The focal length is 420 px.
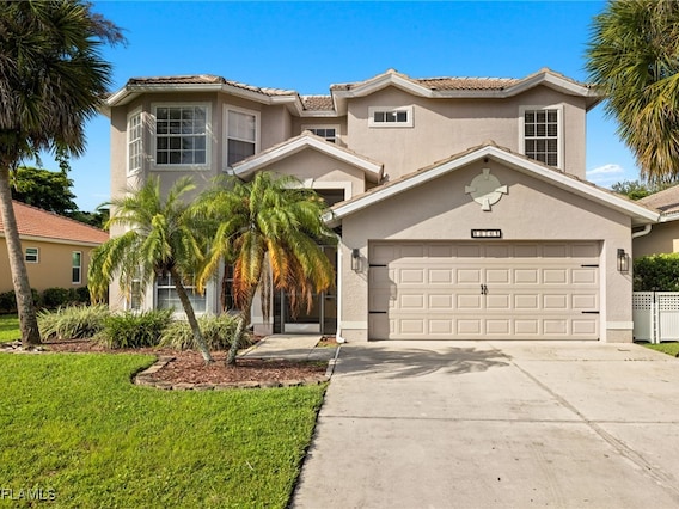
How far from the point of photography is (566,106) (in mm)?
13518

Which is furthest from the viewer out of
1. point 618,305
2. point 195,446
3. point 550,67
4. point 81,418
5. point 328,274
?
point 550,67

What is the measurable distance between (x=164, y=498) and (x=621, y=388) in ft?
22.3

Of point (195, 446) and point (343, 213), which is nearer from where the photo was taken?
point (195, 446)

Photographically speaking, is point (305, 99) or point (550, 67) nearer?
point (550, 67)

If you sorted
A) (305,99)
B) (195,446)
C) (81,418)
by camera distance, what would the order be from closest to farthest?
(195,446), (81,418), (305,99)

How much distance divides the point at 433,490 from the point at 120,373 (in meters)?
6.04

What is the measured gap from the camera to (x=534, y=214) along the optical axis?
420 inches

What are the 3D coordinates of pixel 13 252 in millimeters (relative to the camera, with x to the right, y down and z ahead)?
(-7735, -44, 10389)

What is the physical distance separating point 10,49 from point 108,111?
466 centimetres

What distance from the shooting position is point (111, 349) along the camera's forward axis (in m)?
10.1

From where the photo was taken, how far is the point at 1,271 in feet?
59.2

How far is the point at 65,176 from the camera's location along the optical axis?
3783cm

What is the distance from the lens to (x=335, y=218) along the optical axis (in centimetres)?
1039

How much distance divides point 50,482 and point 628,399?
730cm

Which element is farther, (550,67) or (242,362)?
(550,67)

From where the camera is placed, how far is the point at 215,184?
8.23 metres

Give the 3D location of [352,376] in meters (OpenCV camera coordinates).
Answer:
(0.23, 2.18, 7.53)

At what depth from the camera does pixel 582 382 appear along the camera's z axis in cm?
707

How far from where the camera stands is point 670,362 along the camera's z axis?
8.41 metres

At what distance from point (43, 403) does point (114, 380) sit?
1.17 meters

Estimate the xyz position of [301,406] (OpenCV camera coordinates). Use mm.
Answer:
(-510, 2079, 5803)

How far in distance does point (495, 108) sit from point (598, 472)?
12.2m
